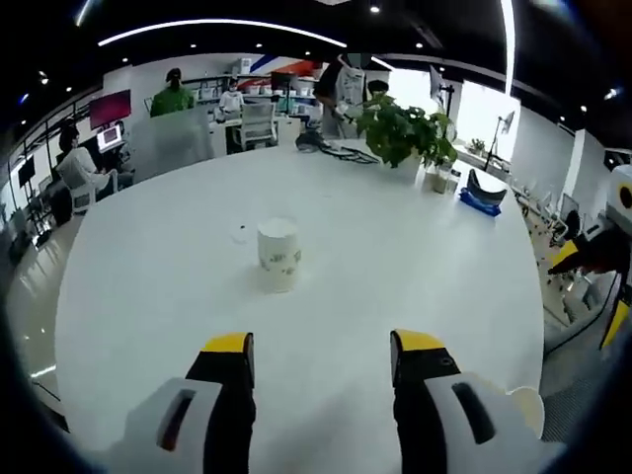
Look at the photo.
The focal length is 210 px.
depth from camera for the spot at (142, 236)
That's 0.334 meters.

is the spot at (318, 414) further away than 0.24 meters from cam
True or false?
false

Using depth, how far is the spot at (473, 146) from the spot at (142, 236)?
Roughly 4.637 meters in a straight line.

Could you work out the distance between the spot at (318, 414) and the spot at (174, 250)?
I'd say 0.349 meters.

